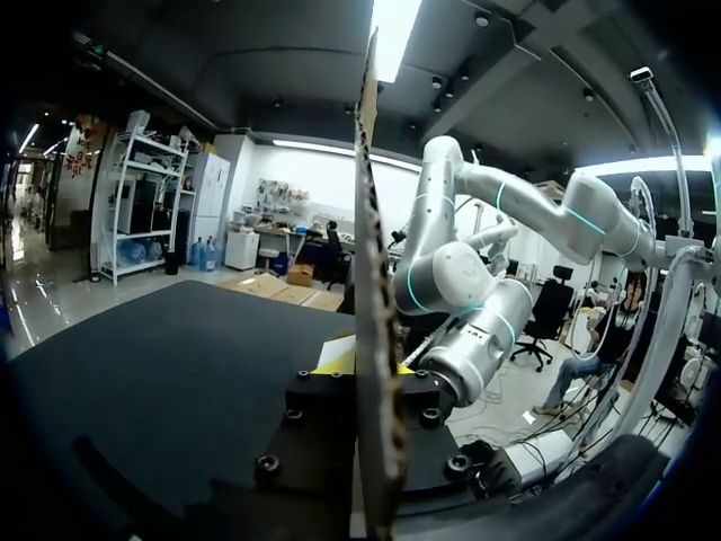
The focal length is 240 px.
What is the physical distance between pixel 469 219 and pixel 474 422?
13.791ft

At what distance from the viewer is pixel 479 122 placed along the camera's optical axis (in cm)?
325.8

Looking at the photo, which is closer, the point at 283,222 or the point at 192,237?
the point at 192,237

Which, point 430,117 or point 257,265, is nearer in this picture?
point 430,117

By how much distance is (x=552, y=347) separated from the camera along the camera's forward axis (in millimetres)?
2589

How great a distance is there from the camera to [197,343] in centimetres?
36.7

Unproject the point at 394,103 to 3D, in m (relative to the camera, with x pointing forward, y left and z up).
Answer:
(3.420, -0.555, 2.791)

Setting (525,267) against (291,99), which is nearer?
(291,99)

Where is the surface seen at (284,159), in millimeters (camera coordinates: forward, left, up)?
(4709, 1732, 2315)

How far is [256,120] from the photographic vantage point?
4043 millimetres

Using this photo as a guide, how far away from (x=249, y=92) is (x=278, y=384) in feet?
16.83

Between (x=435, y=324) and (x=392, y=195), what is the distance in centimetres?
405.0

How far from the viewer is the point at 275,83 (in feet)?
10.17

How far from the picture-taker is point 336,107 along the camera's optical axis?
3986 millimetres

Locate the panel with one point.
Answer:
[371,225]

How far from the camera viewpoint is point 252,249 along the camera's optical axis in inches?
149.30

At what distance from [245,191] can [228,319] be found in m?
5.08

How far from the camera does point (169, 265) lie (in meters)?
2.56
